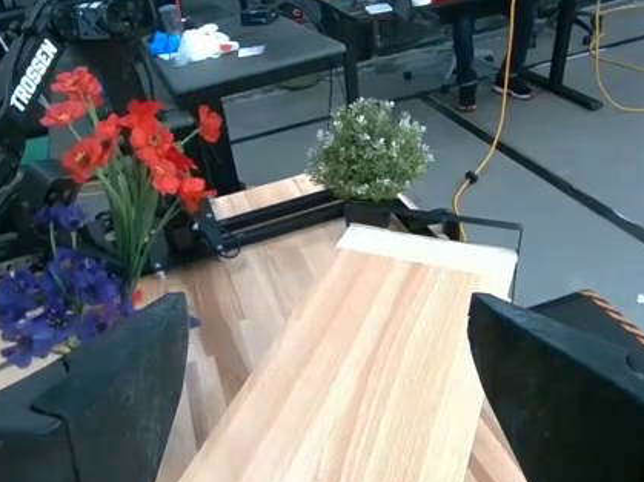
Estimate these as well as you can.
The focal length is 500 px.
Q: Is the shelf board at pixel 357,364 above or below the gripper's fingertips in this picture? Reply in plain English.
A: The shelf board at pixel 357,364 appears below the gripper's fingertips in the picture.
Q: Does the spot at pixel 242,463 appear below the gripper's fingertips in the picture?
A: Yes.
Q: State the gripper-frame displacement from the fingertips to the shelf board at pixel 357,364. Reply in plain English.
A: It's 0.050 m to the right, 0.217 m down and 0.276 m forward.
